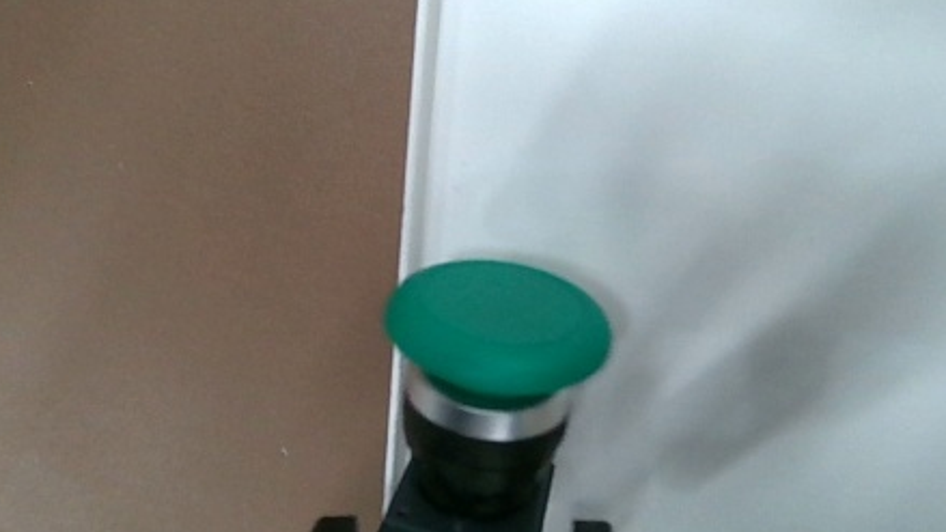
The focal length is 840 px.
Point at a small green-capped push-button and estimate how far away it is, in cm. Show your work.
Position in the image: (501, 332)
Edge pixels: (388, 334), (610, 334)
Size in the image = 610 − 388 = 222 px
Physical size ≈ 3.8 cm
Depth = focal length × physical size / size in the image = 840 × 3.8 / 222 = 14.4 cm
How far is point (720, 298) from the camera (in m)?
0.167
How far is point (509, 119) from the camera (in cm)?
15.9
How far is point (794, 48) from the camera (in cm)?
14.9
